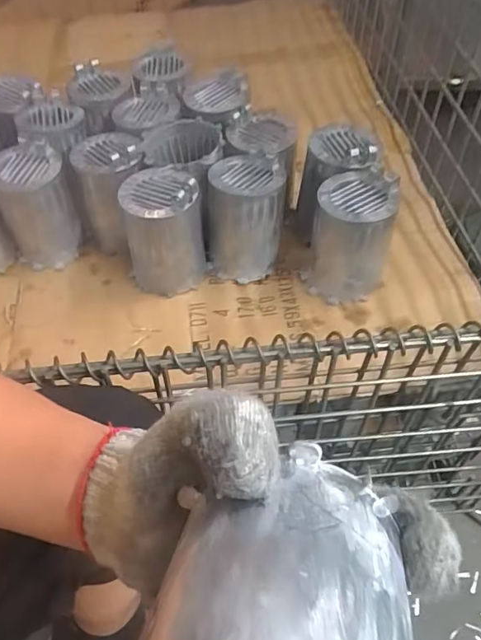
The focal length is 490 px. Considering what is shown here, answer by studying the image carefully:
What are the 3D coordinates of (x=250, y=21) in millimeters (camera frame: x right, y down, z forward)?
(16, -610, 1190)

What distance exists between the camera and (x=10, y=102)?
0.720 m

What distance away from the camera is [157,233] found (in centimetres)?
54.1

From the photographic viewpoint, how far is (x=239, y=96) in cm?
69.6

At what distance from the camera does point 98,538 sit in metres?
0.228

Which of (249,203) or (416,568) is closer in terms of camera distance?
(416,568)

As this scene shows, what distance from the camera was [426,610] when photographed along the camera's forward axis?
0.705m

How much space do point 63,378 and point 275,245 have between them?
1.008ft

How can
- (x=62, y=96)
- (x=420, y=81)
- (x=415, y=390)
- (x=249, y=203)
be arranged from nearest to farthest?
(x=415, y=390), (x=249, y=203), (x=62, y=96), (x=420, y=81)

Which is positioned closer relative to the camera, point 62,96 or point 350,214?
point 350,214

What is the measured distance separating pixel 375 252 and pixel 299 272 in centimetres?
11.7

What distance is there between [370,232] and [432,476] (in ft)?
1.162

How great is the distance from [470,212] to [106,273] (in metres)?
0.464

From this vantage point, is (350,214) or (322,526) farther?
(350,214)

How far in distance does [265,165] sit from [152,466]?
0.468 m

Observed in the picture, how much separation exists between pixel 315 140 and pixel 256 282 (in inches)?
6.75

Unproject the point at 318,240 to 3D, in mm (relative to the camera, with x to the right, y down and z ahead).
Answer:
(84, -80, 571)

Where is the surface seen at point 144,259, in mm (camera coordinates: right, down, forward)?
(-112, -63, 593)

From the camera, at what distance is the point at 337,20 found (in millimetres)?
1089

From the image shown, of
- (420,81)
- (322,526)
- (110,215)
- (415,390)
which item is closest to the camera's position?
(322,526)

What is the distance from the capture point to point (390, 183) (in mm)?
550

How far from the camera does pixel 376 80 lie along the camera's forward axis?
0.919 m

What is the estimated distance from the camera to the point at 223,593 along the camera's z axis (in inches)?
4.92
